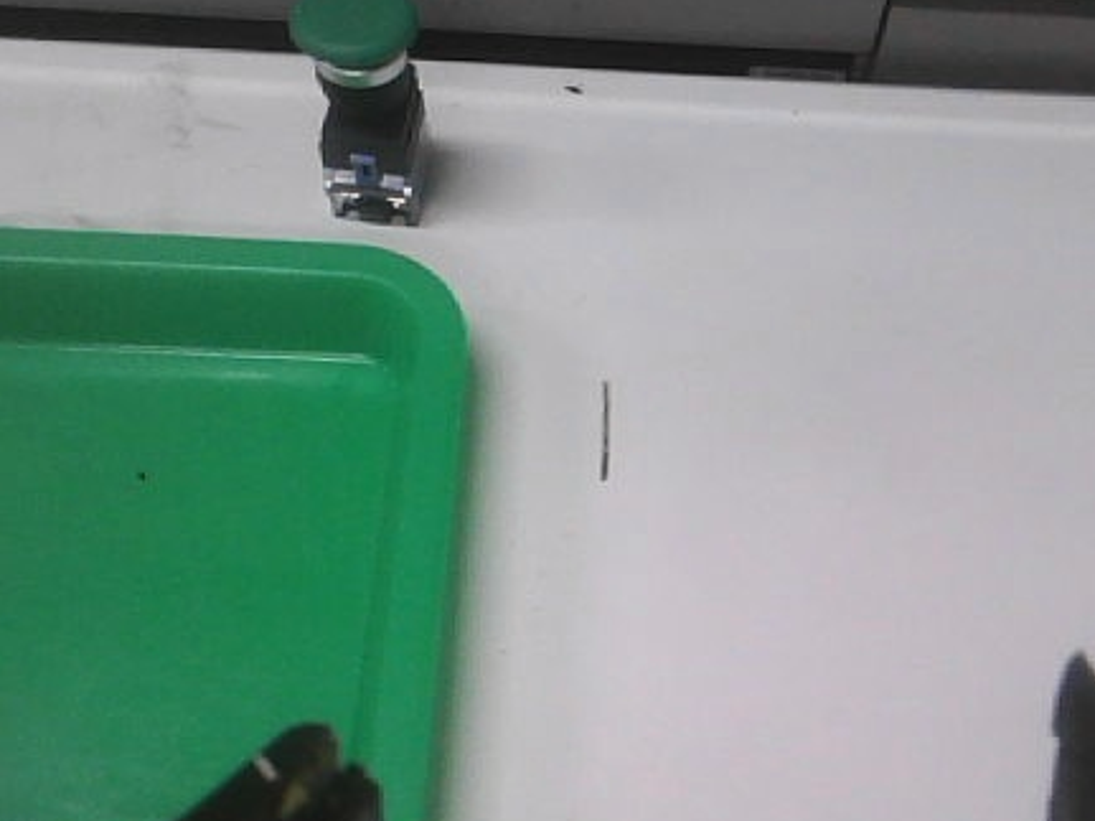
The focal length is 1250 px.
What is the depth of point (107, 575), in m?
0.354
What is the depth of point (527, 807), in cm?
33.2
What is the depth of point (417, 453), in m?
0.354
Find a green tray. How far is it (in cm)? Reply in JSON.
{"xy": [166, 456], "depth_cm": 37.5}
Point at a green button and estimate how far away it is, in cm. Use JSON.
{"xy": [351, 21], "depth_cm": 37.9}
